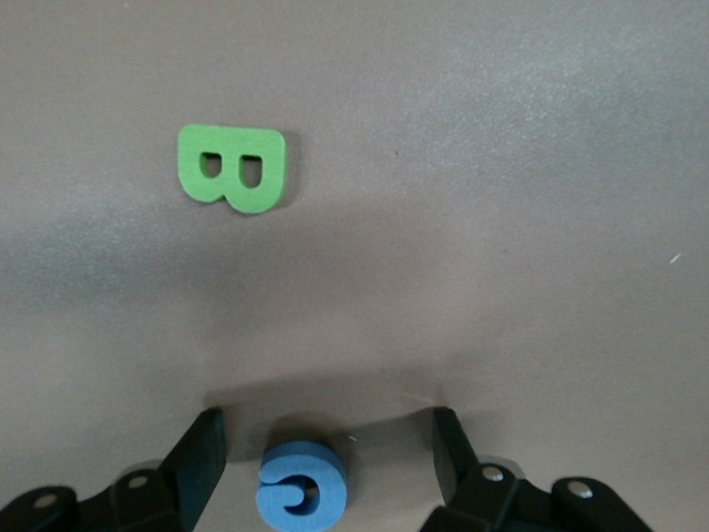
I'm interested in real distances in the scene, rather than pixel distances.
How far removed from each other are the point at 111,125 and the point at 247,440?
11.3 cm

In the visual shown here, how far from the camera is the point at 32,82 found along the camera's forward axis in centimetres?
13.0

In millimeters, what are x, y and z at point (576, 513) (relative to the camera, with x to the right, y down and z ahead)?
(47, 53, 92)

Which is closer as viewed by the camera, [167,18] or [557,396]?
[167,18]

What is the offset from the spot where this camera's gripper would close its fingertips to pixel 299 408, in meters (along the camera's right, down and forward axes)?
(-0.009, -0.011, -0.015)

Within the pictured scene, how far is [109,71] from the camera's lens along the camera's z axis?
0.13 metres

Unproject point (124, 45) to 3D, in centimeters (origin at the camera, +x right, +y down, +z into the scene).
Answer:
(-7.0, -6.7, 12.9)

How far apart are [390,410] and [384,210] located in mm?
69

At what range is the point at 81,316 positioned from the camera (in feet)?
0.47

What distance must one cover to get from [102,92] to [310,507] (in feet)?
0.50

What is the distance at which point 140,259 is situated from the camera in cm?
13.9

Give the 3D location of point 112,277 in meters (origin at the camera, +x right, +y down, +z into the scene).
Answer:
(-0.081, 0.003, 0.140)

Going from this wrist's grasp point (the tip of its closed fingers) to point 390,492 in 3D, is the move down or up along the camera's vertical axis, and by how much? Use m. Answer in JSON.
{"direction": "down", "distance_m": 0.021}

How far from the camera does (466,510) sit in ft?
0.30

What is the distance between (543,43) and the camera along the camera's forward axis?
0.13 metres

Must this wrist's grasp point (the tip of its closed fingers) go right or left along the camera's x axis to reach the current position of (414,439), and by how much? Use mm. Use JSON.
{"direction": "right", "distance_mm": 31}

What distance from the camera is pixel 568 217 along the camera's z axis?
13.8cm

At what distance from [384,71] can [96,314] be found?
0.401ft

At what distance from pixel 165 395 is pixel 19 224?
73 millimetres

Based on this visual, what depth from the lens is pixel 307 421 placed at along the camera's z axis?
14.9 cm

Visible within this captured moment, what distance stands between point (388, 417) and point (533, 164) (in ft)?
0.32

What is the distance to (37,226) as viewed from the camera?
13.7 cm

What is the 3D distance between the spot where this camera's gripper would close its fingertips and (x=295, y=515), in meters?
0.03

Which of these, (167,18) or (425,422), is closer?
(167,18)
